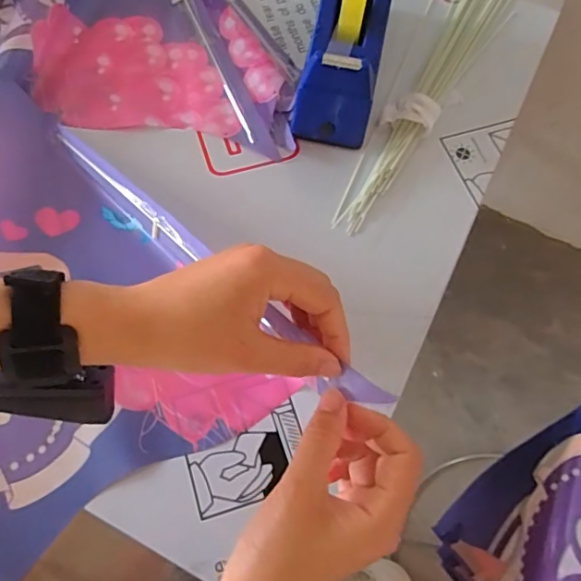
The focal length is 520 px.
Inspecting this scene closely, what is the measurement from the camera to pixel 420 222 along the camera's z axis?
485mm

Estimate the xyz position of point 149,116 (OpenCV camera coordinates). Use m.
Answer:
(-0.141, -0.173, 0.508)

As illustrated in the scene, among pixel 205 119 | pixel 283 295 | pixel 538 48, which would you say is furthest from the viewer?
pixel 538 48

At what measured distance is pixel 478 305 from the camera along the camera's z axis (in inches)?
38.21

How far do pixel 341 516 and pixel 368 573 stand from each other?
1.858 ft

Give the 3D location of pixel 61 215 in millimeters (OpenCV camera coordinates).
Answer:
(-211, -69, 466)

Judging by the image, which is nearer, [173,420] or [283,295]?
[283,295]

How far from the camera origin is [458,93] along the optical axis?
21.57 inches

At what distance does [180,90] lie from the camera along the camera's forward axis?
525 mm

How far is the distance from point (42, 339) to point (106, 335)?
2.9cm

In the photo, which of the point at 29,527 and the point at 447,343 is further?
the point at 447,343

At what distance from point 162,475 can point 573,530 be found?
32.8cm

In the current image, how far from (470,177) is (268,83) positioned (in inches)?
8.56

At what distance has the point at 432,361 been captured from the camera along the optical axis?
3.052ft

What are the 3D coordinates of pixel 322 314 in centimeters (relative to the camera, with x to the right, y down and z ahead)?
(1.7, 1.3, 28.3)

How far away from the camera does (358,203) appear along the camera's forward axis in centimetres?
48.6

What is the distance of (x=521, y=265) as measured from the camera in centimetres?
101.7

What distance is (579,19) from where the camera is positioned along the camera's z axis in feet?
2.237

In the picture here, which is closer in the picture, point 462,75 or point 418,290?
point 418,290

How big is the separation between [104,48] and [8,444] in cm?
40.7

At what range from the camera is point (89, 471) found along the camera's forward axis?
0.384 meters

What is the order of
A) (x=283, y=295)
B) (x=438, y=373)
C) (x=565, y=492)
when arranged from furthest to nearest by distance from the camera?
1. (x=438, y=373)
2. (x=565, y=492)
3. (x=283, y=295)

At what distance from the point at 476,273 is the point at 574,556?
625 mm
